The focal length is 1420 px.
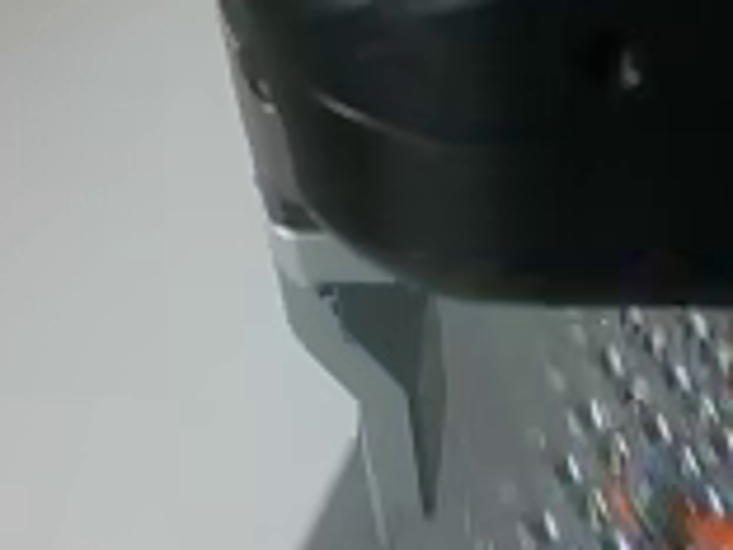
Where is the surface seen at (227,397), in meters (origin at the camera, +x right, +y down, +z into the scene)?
(-0.041, 0.037, 0.437)

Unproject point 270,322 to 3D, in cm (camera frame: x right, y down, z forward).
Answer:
(-3.0, 1.5, 45.6)

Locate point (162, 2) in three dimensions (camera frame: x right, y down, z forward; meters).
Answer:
(-0.077, -0.104, 0.582)

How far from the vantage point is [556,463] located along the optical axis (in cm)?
38.7

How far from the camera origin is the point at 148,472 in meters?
0.423

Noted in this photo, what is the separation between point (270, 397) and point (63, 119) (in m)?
0.158

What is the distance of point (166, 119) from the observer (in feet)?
1.750

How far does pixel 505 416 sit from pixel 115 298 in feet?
0.460

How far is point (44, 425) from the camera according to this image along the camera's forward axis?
1.446 feet

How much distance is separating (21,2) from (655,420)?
0.323 m

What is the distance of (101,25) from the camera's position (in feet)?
1.894

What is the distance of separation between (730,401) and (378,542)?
0.106m

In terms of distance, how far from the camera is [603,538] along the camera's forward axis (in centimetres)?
36.7

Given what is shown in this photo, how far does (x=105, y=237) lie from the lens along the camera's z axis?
1.617 feet

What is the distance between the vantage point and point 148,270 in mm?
479

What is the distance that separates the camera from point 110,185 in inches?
20.14
